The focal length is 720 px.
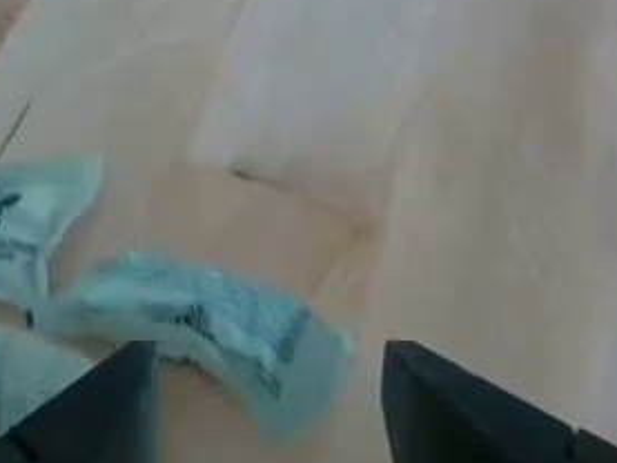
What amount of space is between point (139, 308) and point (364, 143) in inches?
2.46

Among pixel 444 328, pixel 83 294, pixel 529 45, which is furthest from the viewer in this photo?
pixel 529 45

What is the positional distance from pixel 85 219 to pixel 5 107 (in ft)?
0.101

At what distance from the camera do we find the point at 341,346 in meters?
0.129

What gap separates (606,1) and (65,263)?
0.145 meters

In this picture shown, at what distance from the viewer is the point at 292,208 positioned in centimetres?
14.5

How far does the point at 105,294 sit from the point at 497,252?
0.255ft

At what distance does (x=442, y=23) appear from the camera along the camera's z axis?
17.6 cm

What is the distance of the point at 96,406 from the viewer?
7.9 cm

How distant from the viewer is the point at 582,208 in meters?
0.159

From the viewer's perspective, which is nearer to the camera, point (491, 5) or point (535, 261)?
point (535, 261)

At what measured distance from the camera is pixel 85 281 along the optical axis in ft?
0.396

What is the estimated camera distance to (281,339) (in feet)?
0.400

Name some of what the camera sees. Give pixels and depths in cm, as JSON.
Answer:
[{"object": "crumpled packet", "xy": [201, 323], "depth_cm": 11.9}]

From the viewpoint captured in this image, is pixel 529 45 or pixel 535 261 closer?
pixel 535 261

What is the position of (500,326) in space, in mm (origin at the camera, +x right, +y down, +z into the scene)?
(36, 18, 143)

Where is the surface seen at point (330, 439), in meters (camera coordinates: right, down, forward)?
(0.004, 0.036, 0.126)

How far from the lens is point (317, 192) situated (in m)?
0.148
